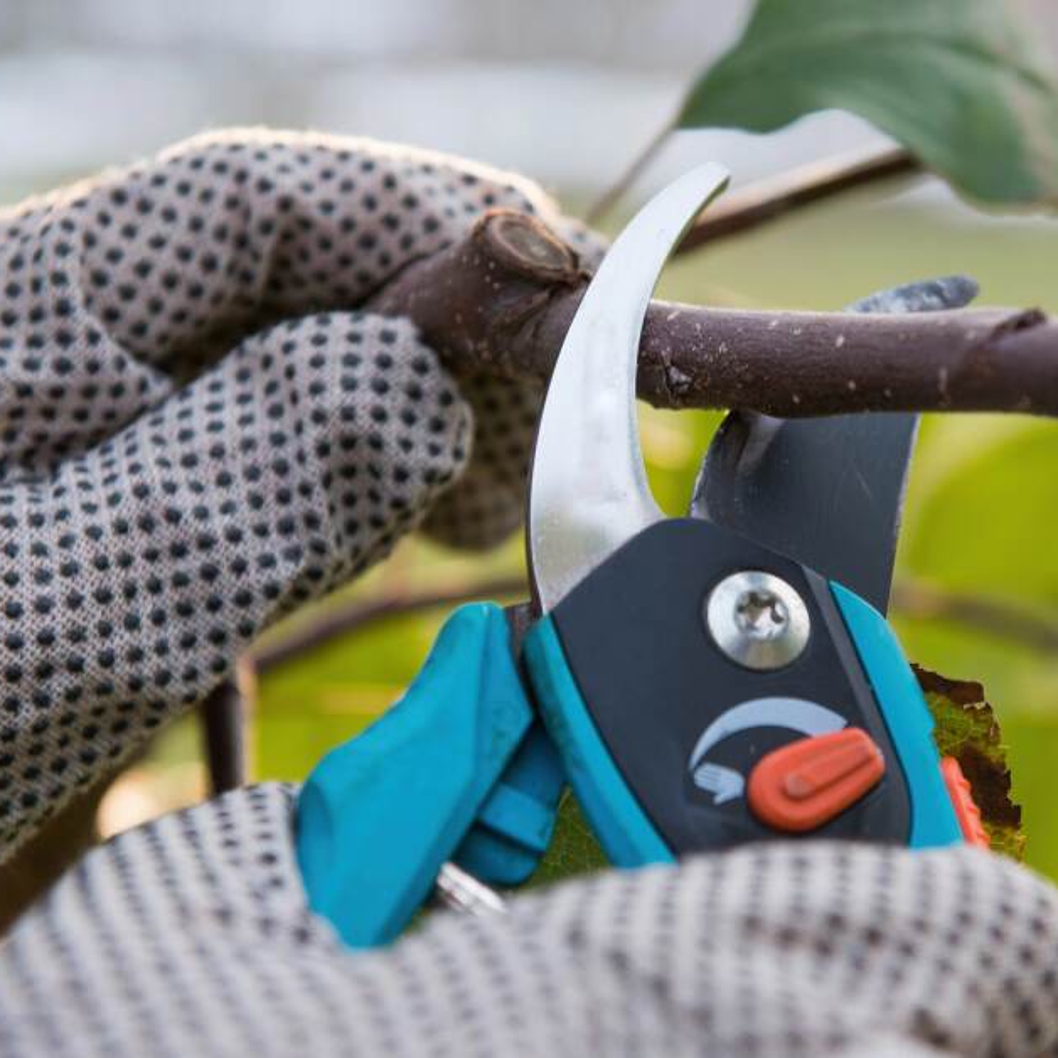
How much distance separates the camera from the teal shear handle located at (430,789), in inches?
The depth is 12.8 inches.
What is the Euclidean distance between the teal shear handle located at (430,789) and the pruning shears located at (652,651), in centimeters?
Just about 3.4 centimeters.
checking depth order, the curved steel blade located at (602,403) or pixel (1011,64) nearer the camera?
That's the curved steel blade located at (602,403).
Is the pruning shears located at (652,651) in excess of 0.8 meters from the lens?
no
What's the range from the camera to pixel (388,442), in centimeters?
Close to 38.3 centimeters.
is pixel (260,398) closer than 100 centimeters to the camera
yes
